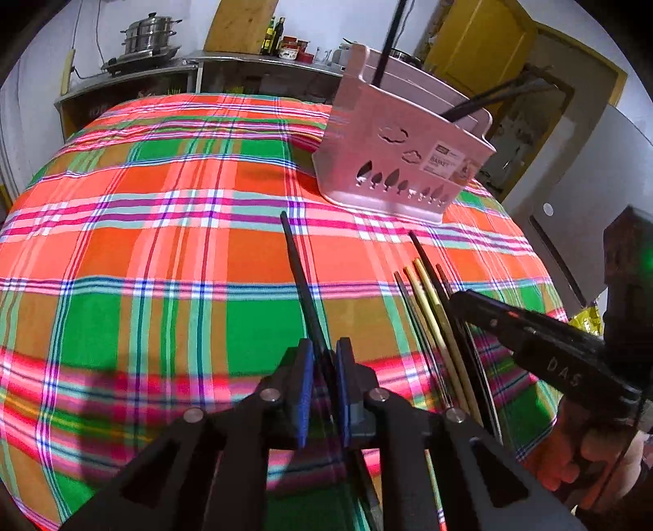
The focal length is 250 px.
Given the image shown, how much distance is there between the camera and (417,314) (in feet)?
0.546

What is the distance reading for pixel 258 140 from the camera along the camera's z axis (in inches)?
9.22

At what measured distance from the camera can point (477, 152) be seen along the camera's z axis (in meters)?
0.175

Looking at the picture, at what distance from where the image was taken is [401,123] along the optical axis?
0.154 meters

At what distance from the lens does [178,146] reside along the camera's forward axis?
0.196 metres

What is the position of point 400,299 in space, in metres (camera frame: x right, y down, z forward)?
(0.055, 0.013, 0.172)

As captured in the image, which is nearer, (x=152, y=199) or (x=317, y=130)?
(x=152, y=199)

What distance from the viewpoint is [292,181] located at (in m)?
0.208

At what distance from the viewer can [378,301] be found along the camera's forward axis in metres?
0.164

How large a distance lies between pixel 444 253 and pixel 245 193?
0.617 feet

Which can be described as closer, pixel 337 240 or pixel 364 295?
pixel 364 295

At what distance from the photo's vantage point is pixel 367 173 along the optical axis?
196 mm

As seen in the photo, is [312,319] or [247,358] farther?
[312,319]

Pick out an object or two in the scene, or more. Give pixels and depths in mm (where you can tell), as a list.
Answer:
- plaid tablecloth (162,253): 132 mm
- counter (196,65)
- steel pot (149,34)
- black chopstick (299,277): 155 mm
- pink utensil basket (401,162): 187 mm

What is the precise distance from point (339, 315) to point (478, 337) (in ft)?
0.398

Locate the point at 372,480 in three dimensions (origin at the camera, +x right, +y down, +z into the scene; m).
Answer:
(0.025, 0.099, 0.094)

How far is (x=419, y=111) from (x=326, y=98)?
1.467m

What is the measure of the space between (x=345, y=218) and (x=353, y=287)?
0.222 feet
